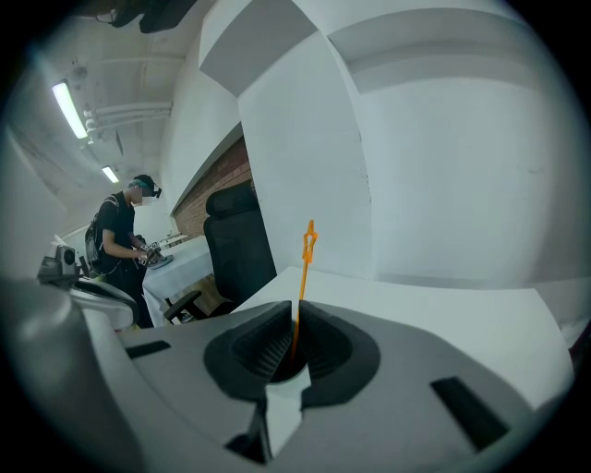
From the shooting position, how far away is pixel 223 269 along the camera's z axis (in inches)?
31.35

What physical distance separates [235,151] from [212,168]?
0.43m

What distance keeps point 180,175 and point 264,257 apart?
1.74 metres

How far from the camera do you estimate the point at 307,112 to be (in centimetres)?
29.5

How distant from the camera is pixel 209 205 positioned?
0.76m

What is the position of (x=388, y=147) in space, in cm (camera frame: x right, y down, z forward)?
(29.5, -26.8, 34.9)

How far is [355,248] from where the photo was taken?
34.5cm

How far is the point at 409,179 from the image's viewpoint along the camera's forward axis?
0.34m

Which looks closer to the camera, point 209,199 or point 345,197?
point 345,197

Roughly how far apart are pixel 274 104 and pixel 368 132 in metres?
0.31

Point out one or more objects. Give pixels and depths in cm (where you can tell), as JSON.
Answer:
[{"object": "chair", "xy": [241, 245], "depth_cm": 73.3}, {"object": "stick", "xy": [307, 245]}, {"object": "person", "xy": [121, 241]}]

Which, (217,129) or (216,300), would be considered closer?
(217,129)

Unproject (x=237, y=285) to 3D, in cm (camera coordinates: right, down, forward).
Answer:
(-34.6, 32.1, 77.9)

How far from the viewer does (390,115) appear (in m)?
0.31

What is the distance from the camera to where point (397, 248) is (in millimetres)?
431

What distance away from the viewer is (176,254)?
106.7 centimetres

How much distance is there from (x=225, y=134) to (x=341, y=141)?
67.3 centimetres

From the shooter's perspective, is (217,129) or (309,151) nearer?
(309,151)
